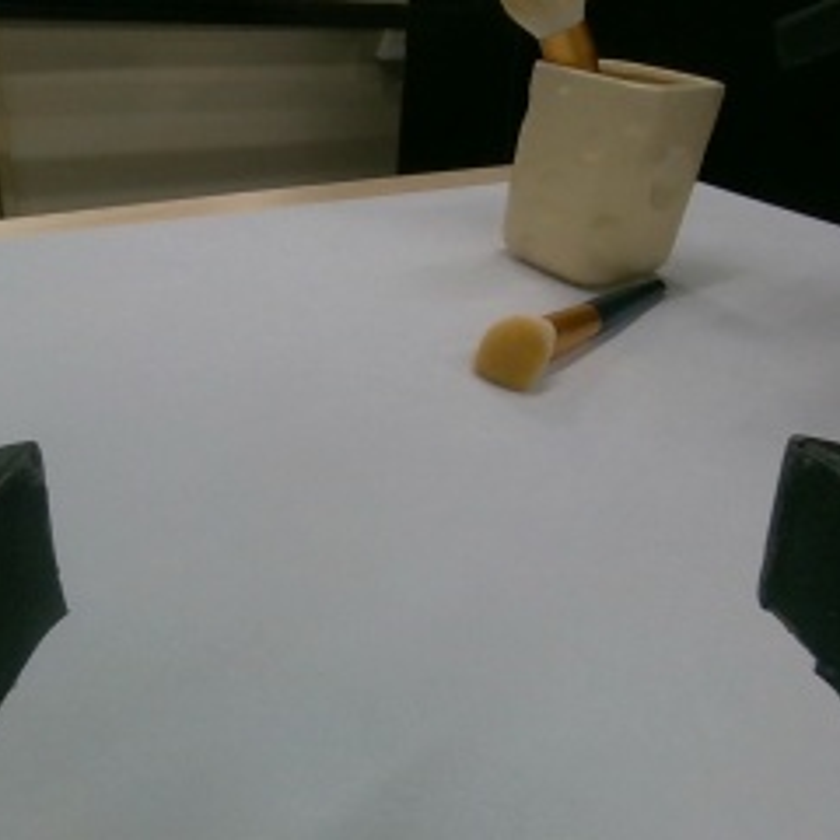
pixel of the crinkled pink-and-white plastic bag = no crinkled pink-and-white plastic bag in view
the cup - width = 9.7 cm
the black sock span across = no black sock visible
